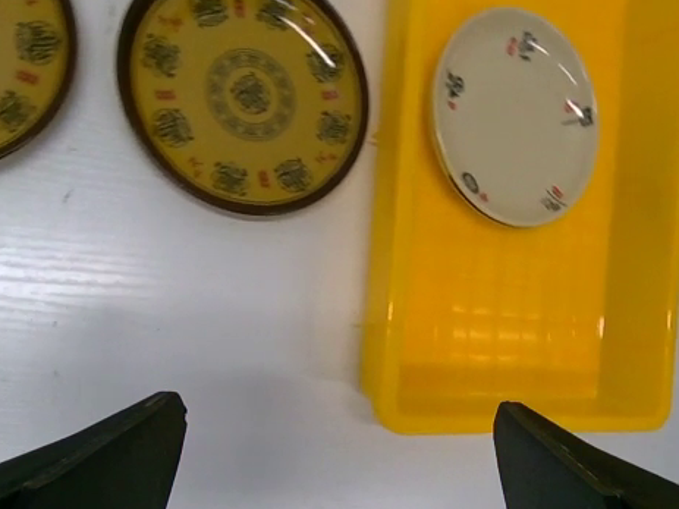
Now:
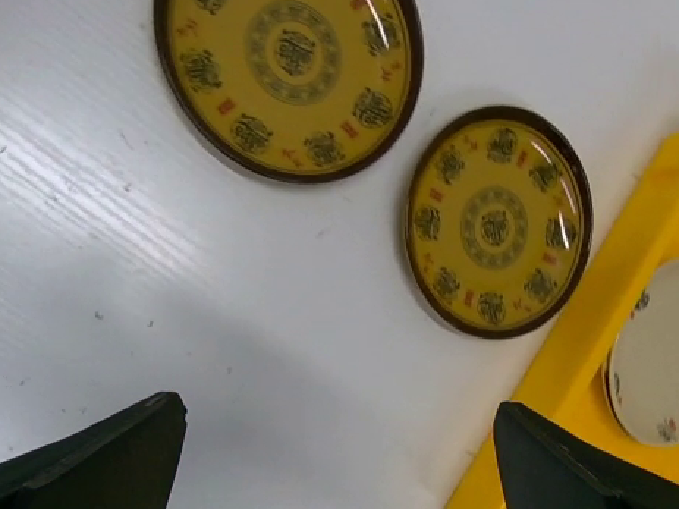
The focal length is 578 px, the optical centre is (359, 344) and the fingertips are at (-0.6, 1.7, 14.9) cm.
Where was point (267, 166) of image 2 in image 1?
out of view
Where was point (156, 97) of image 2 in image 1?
out of view
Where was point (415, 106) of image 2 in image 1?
[77, 15]
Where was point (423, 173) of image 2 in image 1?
[133, 81]
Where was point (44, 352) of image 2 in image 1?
out of view
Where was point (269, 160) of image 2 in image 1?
out of view
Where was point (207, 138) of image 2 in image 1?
out of view
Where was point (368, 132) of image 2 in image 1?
[48, 68]
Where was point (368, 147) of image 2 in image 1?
[55, 84]
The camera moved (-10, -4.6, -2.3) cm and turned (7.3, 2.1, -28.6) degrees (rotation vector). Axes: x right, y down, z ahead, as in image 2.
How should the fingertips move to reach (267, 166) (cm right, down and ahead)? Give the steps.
Same point in image 1: out of view, so can't triangulate
Depth by eye ~ 31.1 cm
Right of the camera = (x - centre x) * depth / focal length = (267 - 359) * 31.1 / 578 = -5.0 cm
Down from the camera = (y - centre y) * depth / focal length = (166 - 344) * 31.1 / 578 = -9.6 cm
From the fingertips = (right, down, depth) - fingertips = (-5.0, -9.6, 31.1) - (-0.6, 1.7, 14.9) = (-4.4, -11.3, 16.2) cm
Would the fingertips close on that exact spot? no
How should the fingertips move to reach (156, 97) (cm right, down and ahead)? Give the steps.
Same point in image 1: out of view, so can't triangulate
Depth by eye ~ 29.7 cm
Right of the camera = (x - centre x) * depth / focal length = (156 - 359) * 29.7 / 578 = -10.4 cm
Down from the camera = (y - centre y) * depth / focal length = (97 - 344) * 29.7 / 578 = -12.7 cm
From the fingertips = (right, down, depth) - fingertips = (-10.4, -12.7, 29.7) - (-0.6, 1.7, 14.9) = (-9.8, -14.4, 14.8) cm
Would the fingertips close on that exact spot? no
